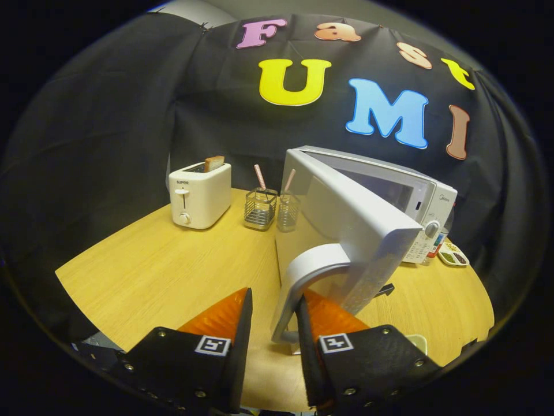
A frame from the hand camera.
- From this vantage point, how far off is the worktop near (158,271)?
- 30.8 centimeters.
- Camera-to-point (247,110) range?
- 72.4 centimeters.
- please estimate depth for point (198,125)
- 79.2 centimeters.
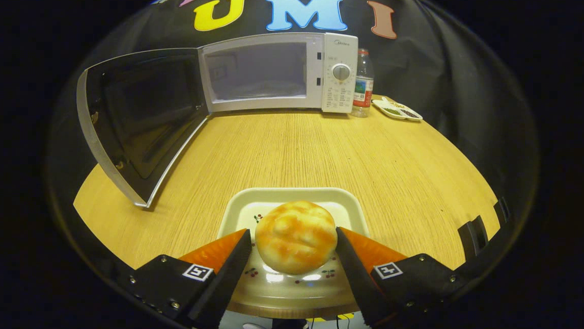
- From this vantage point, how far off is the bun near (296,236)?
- 11.0 centimeters.
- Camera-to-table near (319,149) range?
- 27.7 centimeters.
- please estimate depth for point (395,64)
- 50.3 centimeters.
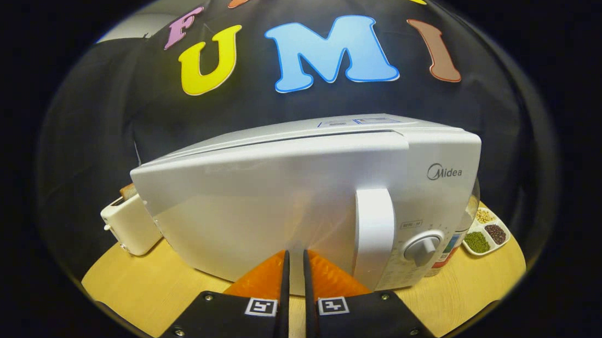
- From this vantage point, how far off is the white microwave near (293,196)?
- 11.5 centimeters.
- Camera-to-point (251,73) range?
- 46.5 centimeters.
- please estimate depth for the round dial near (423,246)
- 11.1 centimeters.
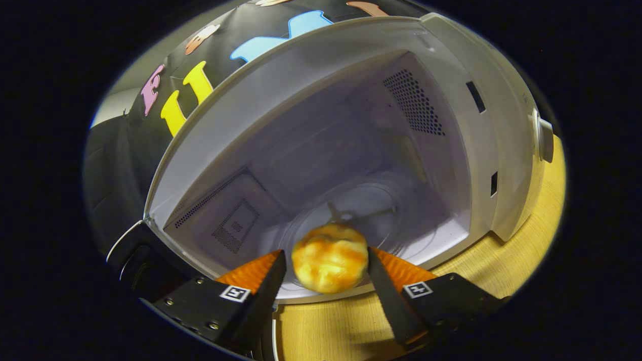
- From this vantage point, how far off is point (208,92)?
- 36.3 centimeters.
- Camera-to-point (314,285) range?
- 9.9 centimeters.
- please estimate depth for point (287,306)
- 16.7 centimeters.
